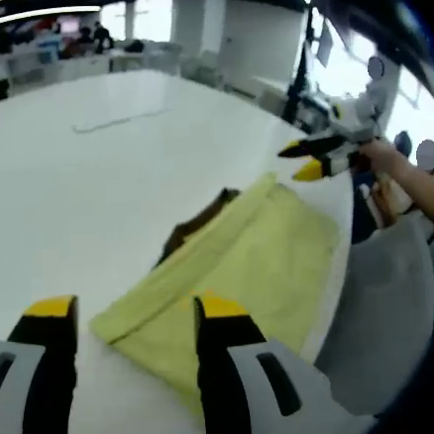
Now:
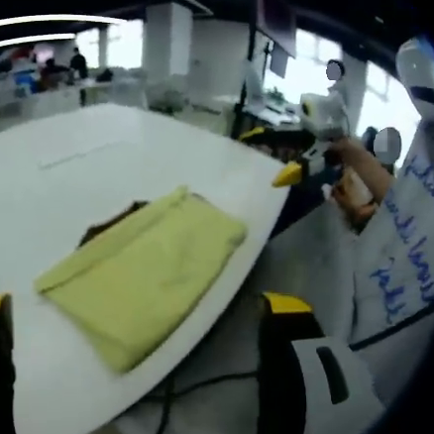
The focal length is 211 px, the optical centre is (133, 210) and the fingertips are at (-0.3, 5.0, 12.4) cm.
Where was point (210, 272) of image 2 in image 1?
[317, 290]
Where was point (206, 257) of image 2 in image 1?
[311, 268]
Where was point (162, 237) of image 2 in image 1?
[263, 239]
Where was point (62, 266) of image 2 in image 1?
[143, 295]
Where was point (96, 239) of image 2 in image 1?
[188, 244]
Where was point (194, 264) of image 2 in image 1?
[302, 278]
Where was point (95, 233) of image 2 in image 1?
[184, 234]
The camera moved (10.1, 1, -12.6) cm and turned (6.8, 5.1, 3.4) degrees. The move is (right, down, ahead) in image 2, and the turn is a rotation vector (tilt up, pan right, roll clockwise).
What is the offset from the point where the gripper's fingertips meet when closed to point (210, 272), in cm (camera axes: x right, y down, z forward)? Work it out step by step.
In image 1: (317, 290)
Lens distortion: too large to triangulate
Estimated depth ~ 30.9 cm
Right of the camera ~ 12.2 cm
Down from the camera ~ 9.9 cm
Offset = (right, down, depth) - fingertips = (12.2, 9.9, 30.9) - (-0.3, 5.0, 12.4) = (12.5, 4.9, 18.5) cm
Between the fingers? no
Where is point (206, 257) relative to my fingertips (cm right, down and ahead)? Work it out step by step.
In image 1: (311, 268)
Lens distortion: too large to triangulate
Estimated depth ~ 33.4 cm
Right of the camera ~ 12.3 cm
Down from the camera ~ 7.8 cm
Offset = (right, down, depth) - fingertips = (12.3, 7.8, 33.4) - (-0.3, 5.0, 12.4) = (12.6, 2.8, 21.0) cm
Between the fingers? no
